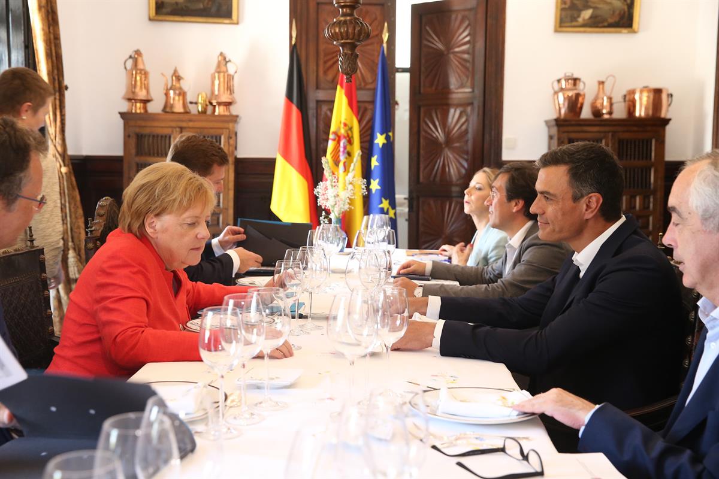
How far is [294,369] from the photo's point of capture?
5.41 ft

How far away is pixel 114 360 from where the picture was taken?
6.06ft

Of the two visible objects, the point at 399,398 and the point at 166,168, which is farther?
the point at 166,168

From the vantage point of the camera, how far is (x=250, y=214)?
684cm

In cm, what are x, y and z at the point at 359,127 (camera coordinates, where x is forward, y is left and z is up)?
(681, 0, 105)

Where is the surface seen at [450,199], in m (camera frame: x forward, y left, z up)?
(6.89, -0.87, 0.39)

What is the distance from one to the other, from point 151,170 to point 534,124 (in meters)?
5.24

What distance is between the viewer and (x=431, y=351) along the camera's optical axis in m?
1.96

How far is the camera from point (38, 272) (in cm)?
238

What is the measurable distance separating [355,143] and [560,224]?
408cm

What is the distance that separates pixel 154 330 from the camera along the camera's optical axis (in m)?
1.80

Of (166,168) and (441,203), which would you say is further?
(441,203)

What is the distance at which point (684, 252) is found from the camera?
1.56 m

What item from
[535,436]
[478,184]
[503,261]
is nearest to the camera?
[535,436]

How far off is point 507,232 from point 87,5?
4.80 metres

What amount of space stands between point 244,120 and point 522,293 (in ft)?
14.1

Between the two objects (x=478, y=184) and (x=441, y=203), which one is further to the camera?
(x=441, y=203)

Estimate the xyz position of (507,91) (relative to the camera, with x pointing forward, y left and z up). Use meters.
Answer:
(6.72, -1.37, 1.38)

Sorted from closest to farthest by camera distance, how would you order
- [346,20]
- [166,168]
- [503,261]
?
[166,168] < [346,20] < [503,261]

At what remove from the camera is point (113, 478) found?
64 centimetres

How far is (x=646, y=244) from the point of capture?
2119 millimetres

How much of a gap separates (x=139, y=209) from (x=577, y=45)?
559cm

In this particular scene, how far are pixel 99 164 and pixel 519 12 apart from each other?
4090 millimetres
